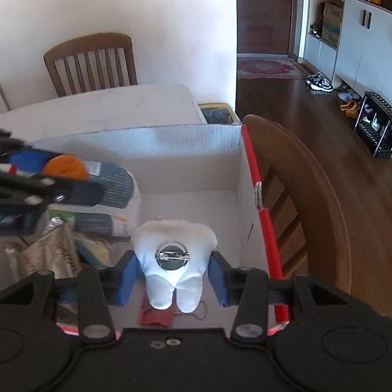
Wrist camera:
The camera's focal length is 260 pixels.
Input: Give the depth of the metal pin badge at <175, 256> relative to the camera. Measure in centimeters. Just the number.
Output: 12.0
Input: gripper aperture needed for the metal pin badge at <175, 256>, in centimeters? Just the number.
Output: 1.5
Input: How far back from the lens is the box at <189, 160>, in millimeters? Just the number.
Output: 293
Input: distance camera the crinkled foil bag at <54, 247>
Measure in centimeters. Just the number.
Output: 20.1
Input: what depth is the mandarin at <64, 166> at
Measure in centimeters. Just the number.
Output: 15.9
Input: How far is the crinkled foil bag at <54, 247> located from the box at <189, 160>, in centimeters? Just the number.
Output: 17.3
